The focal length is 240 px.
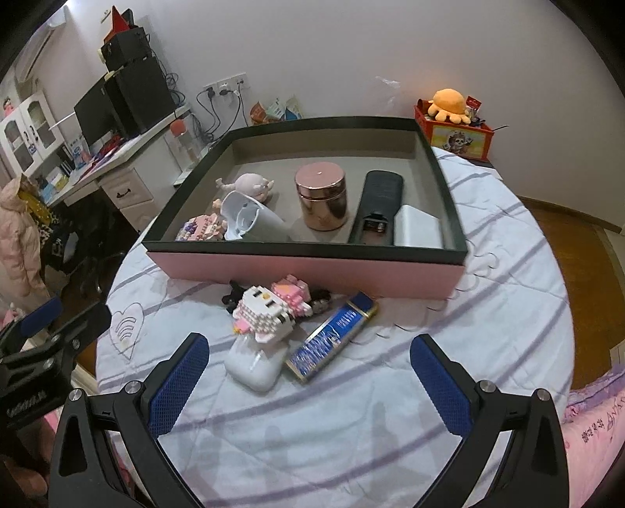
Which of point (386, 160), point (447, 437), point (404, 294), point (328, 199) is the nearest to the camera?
point (447, 437)

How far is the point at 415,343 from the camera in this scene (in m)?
0.100

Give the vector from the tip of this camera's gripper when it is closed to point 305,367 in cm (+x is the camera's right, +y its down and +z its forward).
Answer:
(-0.3, 2.7, 1.6)

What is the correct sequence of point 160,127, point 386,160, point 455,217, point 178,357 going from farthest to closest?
point 160,127 → point 386,160 → point 455,217 → point 178,357

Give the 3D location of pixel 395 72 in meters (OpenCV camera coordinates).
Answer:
(0.361, -0.804, 0.697)

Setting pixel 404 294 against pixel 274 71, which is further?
pixel 274 71

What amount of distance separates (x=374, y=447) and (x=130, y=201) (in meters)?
1.163

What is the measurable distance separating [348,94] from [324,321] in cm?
104.0

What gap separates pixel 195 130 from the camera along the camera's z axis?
3.313 ft

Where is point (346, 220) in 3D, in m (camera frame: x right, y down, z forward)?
(0.037, -0.045, 0.223)

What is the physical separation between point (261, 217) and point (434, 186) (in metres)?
0.158

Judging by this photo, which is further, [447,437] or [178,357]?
[447,437]

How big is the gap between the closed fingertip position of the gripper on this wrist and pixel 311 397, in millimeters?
50

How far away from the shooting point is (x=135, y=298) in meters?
0.214

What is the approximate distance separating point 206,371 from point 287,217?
6.40 inches

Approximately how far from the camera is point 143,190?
780 millimetres

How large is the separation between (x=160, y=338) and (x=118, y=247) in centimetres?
179.3

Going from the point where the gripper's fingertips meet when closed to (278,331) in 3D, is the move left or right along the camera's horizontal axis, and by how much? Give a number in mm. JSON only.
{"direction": "left", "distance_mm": 19}

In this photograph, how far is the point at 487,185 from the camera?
0.740ft

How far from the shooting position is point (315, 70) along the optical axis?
2.489 feet

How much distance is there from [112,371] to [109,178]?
3.199 ft

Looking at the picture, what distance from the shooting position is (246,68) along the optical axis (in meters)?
0.772

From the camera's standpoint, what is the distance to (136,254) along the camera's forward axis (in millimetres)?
259

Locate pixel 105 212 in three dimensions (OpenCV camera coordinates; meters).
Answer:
(-1.495, -0.408, 1.275)

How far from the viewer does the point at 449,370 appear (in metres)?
0.073

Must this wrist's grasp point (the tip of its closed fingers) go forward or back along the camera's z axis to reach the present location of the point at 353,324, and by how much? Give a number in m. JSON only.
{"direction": "forward", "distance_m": 0.028}

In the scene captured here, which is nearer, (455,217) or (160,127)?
(455,217)
